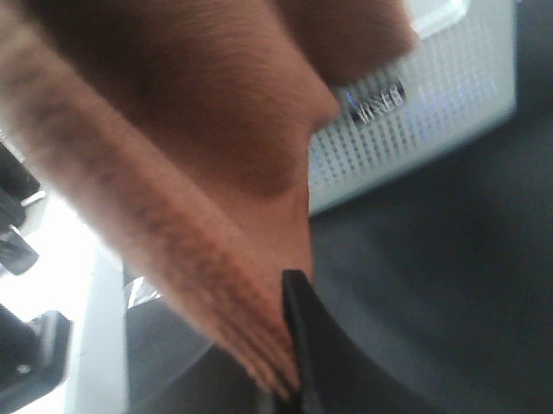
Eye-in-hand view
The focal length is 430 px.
Input: Estimate the camera's range to the point at (353, 395).
Output: approximately 6.4 cm
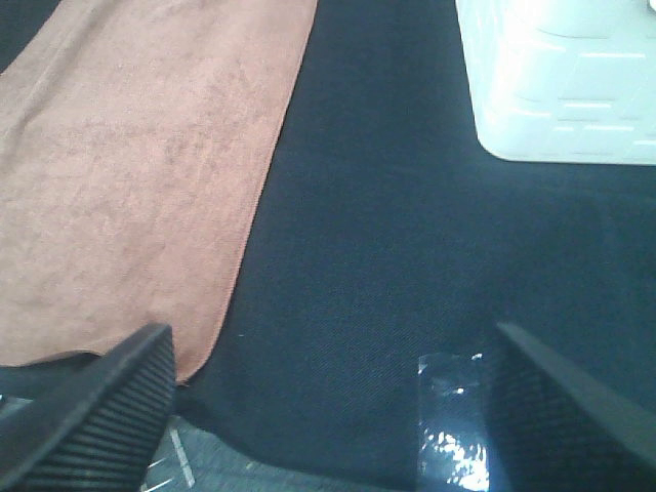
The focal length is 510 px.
Input: Estimate the camera's range to the point at (84, 234).
Output: approximately 42.4 cm
